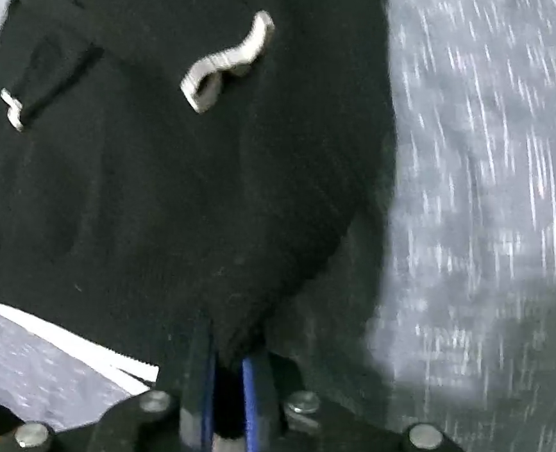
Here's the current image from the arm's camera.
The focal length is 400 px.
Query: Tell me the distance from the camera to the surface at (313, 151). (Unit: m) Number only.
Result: 0.152
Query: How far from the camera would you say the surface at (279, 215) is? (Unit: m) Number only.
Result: 0.143
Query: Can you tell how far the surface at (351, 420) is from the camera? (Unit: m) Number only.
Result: 0.072
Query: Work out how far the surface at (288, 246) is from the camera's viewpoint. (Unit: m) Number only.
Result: 0.137
